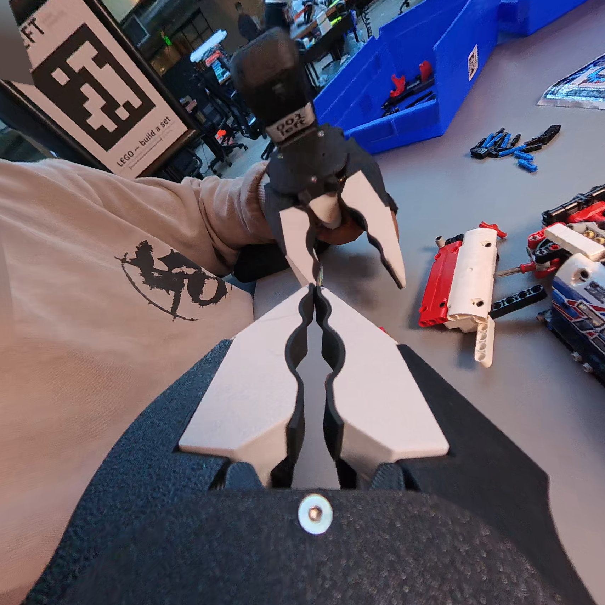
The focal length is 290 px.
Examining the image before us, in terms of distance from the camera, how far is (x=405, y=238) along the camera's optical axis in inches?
12.26

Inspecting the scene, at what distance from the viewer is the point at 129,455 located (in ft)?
0.206

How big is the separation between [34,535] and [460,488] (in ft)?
0.799

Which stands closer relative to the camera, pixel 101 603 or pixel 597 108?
pixel 101 603

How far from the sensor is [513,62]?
0.422m

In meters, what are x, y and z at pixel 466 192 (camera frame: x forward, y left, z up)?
(0.304, -0.177, 0.117)

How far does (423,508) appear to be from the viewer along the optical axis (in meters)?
0.048

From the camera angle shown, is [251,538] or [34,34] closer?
[251,538]

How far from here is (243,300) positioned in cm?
39.2

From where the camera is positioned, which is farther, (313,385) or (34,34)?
(34,34)

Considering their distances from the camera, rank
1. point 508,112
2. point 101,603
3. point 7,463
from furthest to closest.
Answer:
point 508,112, point 7,463, point 101,603

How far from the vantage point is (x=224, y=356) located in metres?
0.090

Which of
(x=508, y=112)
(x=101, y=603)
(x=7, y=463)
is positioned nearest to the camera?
(x=101, y=603)

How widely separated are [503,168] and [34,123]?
0.856 meters

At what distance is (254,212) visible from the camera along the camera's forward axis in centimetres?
38.8

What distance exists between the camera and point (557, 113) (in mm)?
304

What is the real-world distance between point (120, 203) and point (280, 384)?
1.405 ft

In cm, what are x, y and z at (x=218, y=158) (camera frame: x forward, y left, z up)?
(433.8, 121.4, 208.7)

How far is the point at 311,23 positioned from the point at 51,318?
276.0cm

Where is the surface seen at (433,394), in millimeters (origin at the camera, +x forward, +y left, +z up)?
(74, -35, -25)

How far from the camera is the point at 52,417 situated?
0.212m

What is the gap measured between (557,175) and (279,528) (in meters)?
0.349

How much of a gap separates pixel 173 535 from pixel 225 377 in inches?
1.54
